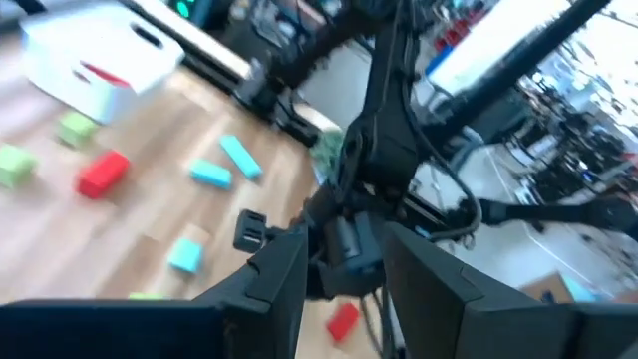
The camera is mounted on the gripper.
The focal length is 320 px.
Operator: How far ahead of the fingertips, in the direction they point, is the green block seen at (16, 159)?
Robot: In the pointing direction, the distance still to close between the jaws and the green block seen at (16, 159) is 23.6 cm.
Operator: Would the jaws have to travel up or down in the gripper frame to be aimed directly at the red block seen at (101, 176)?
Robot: To aim directly at the red block seen at (101, 176), the end effector must shift, in its own frame, down.
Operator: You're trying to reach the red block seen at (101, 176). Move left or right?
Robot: With the gripper as reference, the red block seen at (101, 176) sits to the left.
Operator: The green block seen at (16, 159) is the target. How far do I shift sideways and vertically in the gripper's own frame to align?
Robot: The sideways and vertical offset from the gripper's axis to the green block seen at (16, 159) is 34.1 cm to the left and 3.9 cm down.
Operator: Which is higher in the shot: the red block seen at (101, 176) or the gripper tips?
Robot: The red block seen at (101, 176) is higher in the shot.
